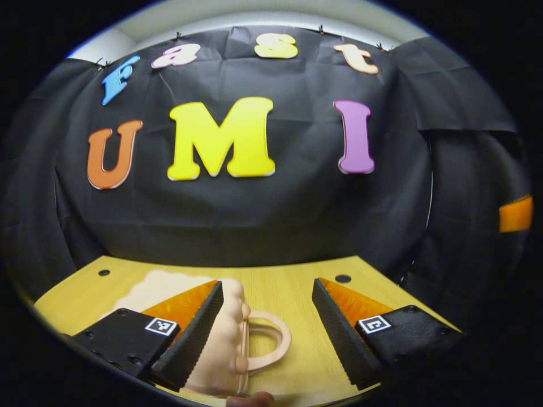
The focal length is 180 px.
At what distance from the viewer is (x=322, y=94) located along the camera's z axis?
0.499 m

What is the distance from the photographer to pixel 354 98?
505mm

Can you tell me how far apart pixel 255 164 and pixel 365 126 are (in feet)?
1.368

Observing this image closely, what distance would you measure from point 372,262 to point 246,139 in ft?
2.243

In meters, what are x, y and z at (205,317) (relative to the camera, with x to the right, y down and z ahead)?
(-0.037, 0.073, 0.077)

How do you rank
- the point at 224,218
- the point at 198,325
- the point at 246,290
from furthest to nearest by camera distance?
the point at 224,218, the point at 246,290, the point at 198,325

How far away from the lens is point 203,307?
83 millimetres

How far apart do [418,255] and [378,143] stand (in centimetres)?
58.4

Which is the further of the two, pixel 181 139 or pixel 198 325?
pixel 181 139

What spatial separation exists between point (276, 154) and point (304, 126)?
13.7cm

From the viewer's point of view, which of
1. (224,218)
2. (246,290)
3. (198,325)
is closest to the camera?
(198,325)

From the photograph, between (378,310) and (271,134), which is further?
(271,134)

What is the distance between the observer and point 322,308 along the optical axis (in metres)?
0.099

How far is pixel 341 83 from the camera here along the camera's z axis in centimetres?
49.7

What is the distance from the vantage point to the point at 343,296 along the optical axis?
0.308 ft

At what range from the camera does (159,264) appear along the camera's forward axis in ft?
1.712

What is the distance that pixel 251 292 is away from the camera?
0.429 metres

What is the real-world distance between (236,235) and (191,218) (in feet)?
0.497

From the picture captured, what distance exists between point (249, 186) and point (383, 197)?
47.4 centimetres

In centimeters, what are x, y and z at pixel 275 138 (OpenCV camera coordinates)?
(1.3, -22.0, 50.5)

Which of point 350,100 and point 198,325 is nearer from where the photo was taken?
point 198,325

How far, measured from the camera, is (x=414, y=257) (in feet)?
1.969

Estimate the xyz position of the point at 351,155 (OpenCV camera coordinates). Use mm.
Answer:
(260, -177, 524)
